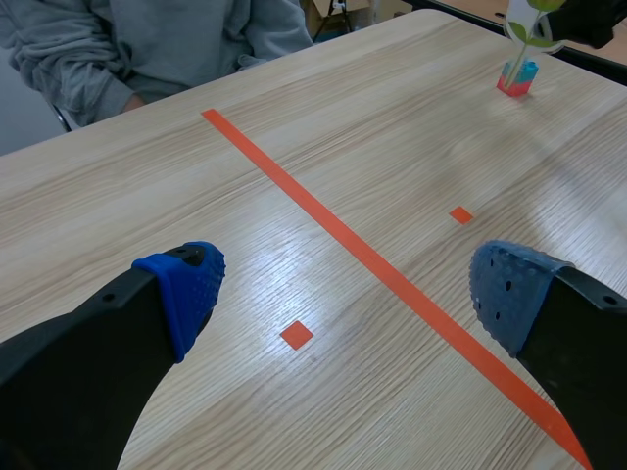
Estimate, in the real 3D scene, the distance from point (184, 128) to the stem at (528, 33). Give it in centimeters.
Estimated: 46.5 cm.
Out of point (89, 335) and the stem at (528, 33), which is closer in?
Point (89, 335) is closer.
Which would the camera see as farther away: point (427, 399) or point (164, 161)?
Point (164, 161) is the more distant one.
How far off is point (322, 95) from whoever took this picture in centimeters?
Approximately 54.4 cm.
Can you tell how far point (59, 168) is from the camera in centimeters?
I'd say 43.4 cm.
